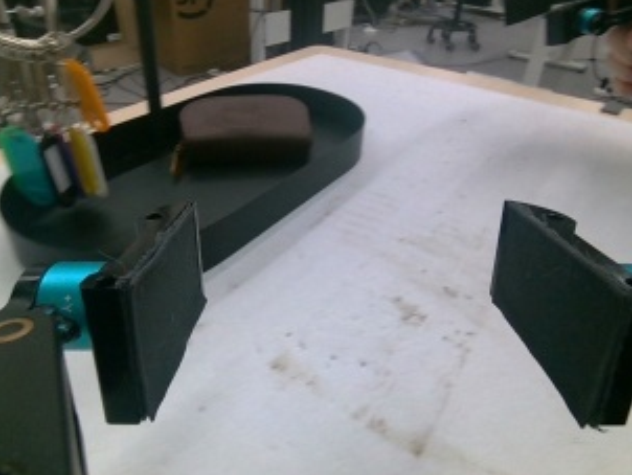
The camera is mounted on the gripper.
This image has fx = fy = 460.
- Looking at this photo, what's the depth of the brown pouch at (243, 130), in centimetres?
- About 36.0 centimetres.
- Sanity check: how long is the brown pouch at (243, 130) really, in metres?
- About 0.103 metres.
